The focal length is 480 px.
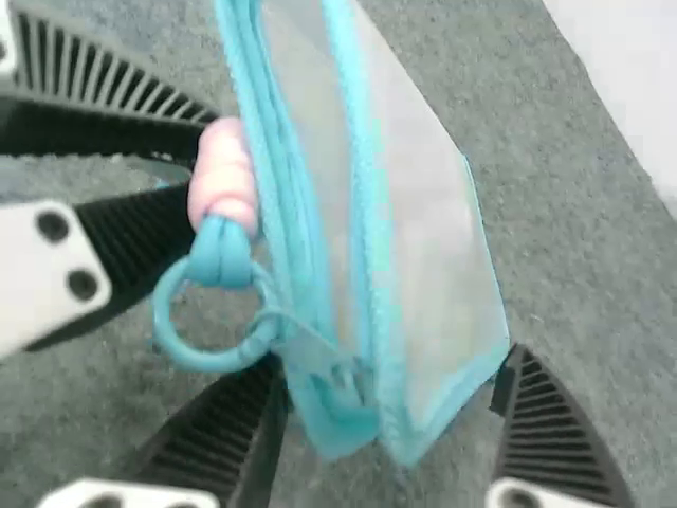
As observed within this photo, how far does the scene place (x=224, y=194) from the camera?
98 millimetres

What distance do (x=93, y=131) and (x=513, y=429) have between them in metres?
0.117

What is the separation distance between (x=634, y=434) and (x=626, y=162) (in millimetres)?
217

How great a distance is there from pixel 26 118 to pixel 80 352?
13.2 cm

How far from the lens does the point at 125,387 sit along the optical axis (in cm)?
20.4

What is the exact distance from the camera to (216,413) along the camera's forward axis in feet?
0.313

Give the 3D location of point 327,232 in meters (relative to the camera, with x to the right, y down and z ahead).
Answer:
(-0.005, -0.005, 0.102)

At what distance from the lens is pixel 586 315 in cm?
33.2

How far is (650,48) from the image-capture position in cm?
39.0

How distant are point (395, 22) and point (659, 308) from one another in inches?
11.40

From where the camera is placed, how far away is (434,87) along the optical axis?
1.117ft

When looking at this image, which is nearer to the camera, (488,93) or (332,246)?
(332,246)

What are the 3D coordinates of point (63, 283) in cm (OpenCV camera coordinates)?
(-5.1, 0.5, 8.6)

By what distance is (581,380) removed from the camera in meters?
0.312

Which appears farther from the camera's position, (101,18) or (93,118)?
(101,18)

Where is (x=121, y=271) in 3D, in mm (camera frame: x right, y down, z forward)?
(-48, 4, 102)

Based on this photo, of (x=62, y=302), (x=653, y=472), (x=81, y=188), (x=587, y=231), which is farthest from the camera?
(x=587, y=231)

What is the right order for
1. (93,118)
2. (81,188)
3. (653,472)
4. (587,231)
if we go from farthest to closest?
(587,231) → (653,472) → (81,188) → (93,118)

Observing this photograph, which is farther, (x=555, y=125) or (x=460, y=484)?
(x=555, y=125)

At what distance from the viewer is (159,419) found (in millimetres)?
206

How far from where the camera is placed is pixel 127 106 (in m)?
0.118

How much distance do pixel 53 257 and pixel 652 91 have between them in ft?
1.508

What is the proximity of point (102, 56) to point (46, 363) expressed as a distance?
142 mm
